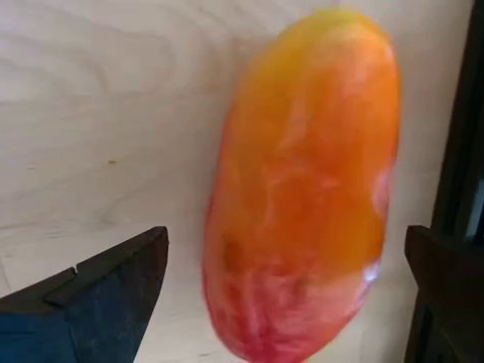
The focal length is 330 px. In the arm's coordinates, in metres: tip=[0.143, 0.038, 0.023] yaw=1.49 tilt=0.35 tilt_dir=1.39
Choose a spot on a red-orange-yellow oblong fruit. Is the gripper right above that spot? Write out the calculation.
Red-orange-yellow oblong fruit: at (298, 208)
Where the gripper would land: (285, 238)
Gap right in the image ≈ 0.001 m
Gap up in the image ≈ 0.015 m
Image right, in the arm's axes = (cos(yaw), sin(yaw)) = (cos(1.49), sin(1.49)) = (0.081, 0.997)
Image up, in the arm's axes = (-sin(yaw), cos(yaw)) = (-0.997, 0.081)
Move = gap right · image right + gap up · image up = 0.001 · (0.081, 0.997) + 0.015 · (-0.997, 0.081) = (-0.015, 0.002) m
Target = tip + move = (0.143, 0.038) + (-0.015, 0.002) = (0.128, 0.040) m
Length of the move = √((-0.015)² + 0.002²) = 0.015 m
Lined up (within 0.02 m)? 0.015 < 0.02, so yes
